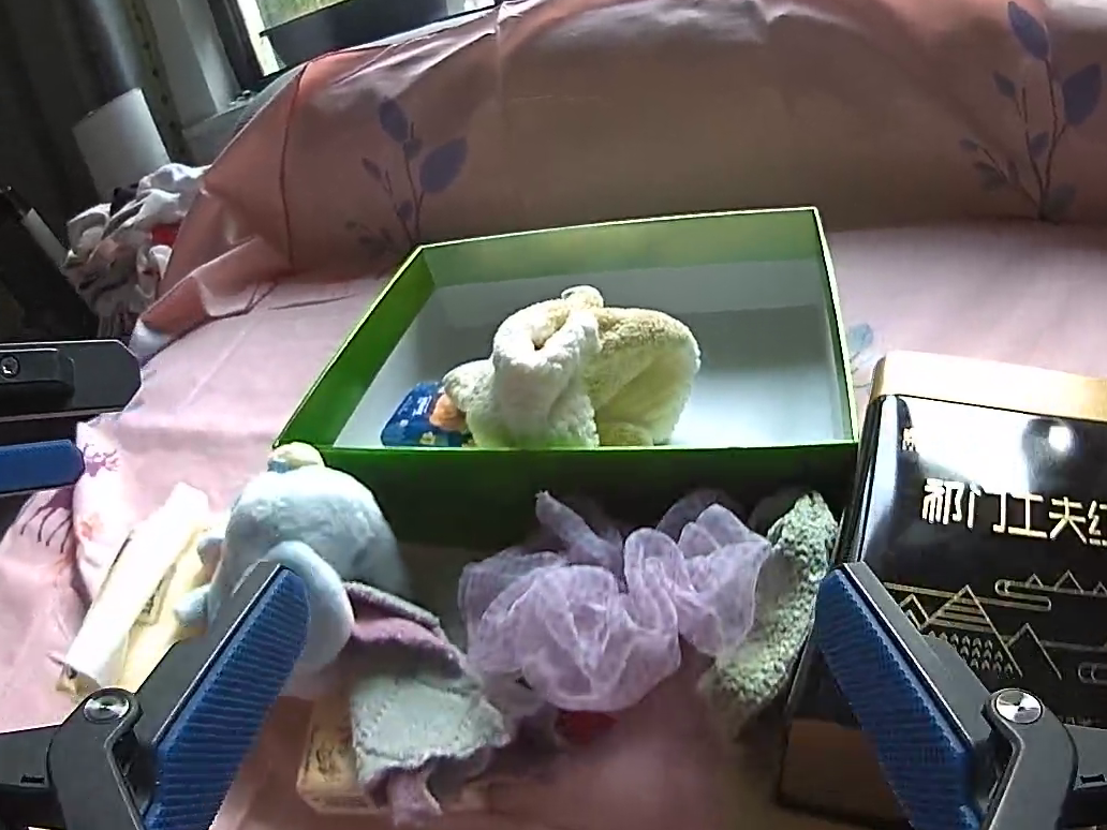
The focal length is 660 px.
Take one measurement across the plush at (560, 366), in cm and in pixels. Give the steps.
True span: about 12.5 cm
Edge pixels: (459, 366), (698, 366)
Span in the image = 698 - 459 = 239 px
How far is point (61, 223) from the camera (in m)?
1.23
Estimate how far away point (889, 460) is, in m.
0.18
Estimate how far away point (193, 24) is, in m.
1.09
